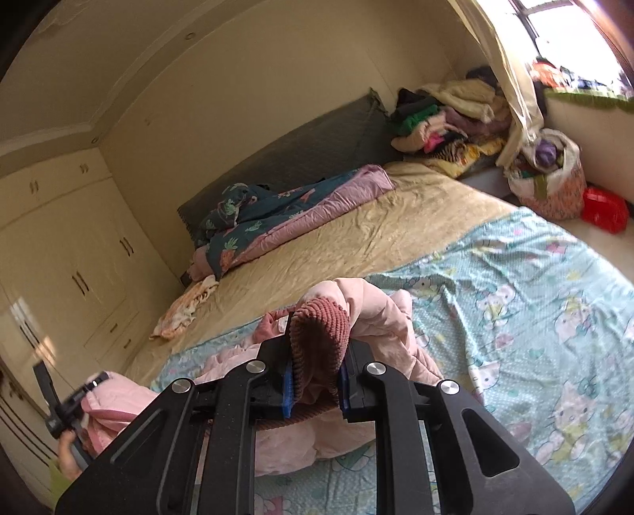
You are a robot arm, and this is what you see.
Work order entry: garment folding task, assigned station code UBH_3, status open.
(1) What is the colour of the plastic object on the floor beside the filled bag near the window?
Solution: The plastic object is red.
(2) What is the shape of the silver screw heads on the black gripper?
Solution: Round
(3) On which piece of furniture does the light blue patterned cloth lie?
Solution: Bed
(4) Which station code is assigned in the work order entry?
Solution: The assigned station code is UBH_3.
(5) Is the dark pink ribbed cuff near <319, 333> or is the surface at <416, 159> the farther one from the camera?
Solution: the surface at <416, 159>
